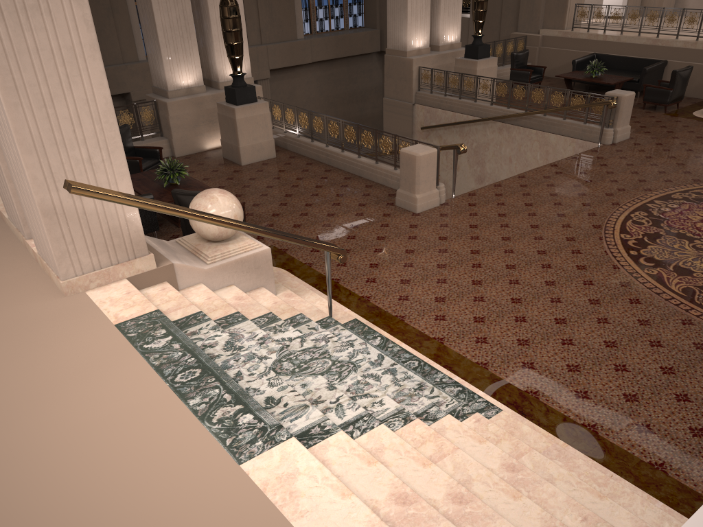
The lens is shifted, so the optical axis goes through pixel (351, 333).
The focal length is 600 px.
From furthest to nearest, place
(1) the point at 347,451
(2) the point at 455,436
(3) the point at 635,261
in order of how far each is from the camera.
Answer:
(3) the point at 635,261 > (2) the point at 455,436 > (1) the point at 347,451

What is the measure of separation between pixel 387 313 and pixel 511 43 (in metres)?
12.8

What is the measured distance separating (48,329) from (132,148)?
259 inches

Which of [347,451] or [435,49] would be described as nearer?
[347,451]

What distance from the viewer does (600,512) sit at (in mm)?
3571

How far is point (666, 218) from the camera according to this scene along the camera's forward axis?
26.1 ft

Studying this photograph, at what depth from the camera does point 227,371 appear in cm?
400

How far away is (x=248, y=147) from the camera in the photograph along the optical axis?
10.5m

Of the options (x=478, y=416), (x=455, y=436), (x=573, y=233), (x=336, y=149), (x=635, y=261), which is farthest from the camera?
(x=336, y=149)

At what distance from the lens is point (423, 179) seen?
8229 millimetres

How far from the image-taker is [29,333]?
4.23 m

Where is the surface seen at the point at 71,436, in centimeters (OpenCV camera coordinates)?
(-153, 57, 330)

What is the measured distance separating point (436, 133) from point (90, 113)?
10756mm

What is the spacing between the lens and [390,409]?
3.99 meters

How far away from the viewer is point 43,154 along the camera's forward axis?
4181mm

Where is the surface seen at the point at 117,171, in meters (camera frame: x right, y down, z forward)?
(-1.76, -1.21, 4.54)

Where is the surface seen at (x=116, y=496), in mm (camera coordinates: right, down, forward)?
(-1138, 792, 2928)

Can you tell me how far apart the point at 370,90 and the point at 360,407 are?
2056 cm

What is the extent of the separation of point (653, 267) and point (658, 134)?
5743 mm

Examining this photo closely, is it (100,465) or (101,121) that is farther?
(101,121)

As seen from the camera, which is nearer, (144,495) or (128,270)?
(144,495)

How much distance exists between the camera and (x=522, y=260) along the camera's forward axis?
7.05m

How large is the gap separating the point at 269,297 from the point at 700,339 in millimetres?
3990
